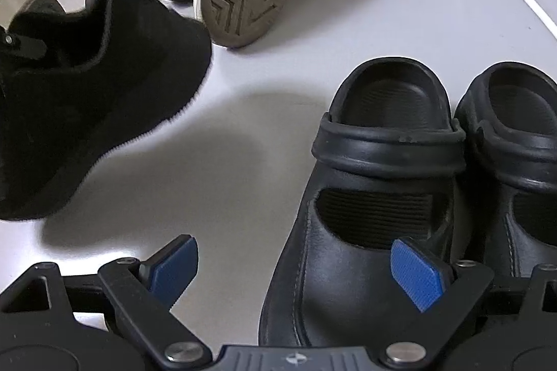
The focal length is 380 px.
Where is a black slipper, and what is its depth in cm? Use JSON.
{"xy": [387, 146], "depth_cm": 17.5}
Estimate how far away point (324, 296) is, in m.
0.170
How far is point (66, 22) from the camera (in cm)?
23.8
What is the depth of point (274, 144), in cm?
32.3
